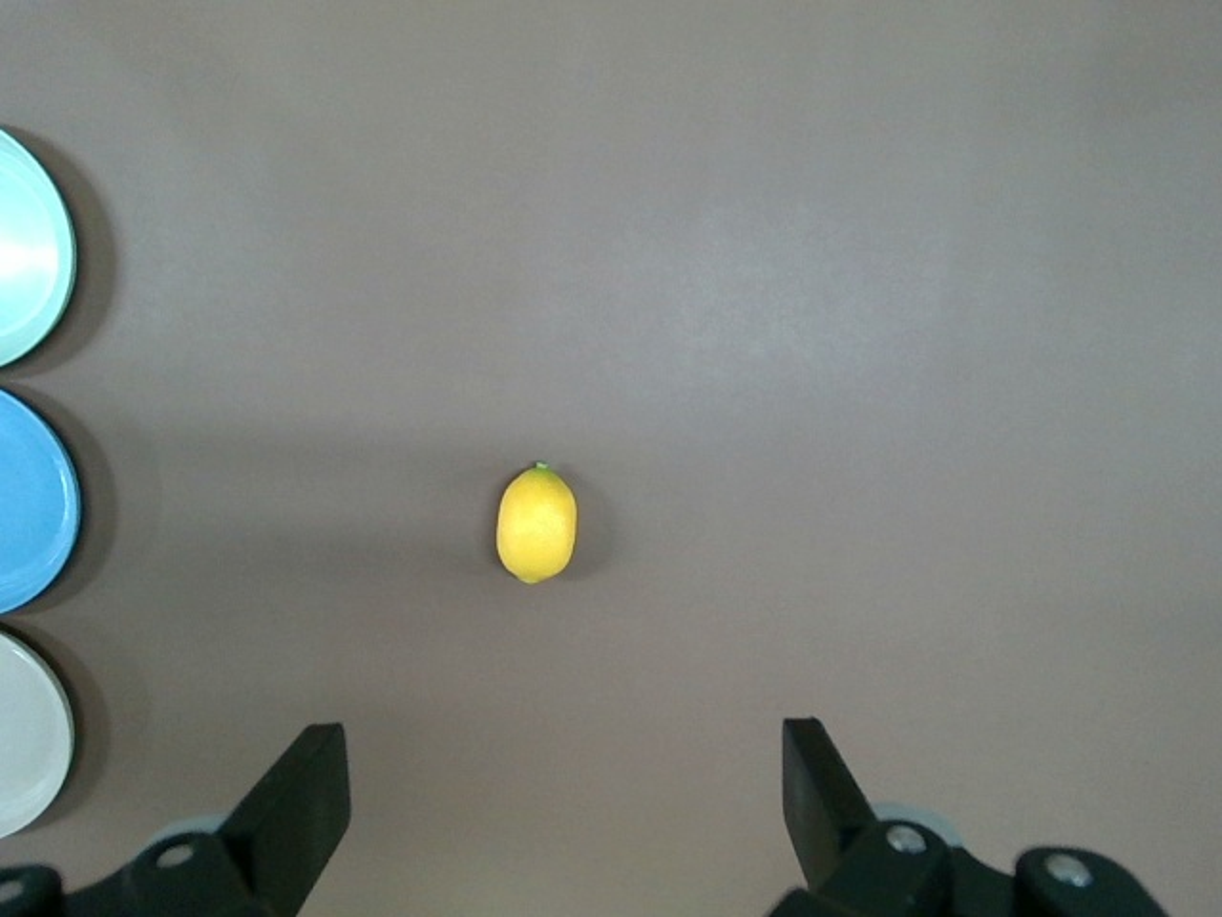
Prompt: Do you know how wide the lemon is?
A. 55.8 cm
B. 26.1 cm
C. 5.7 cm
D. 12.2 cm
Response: C

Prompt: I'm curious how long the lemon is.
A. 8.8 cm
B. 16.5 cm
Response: A

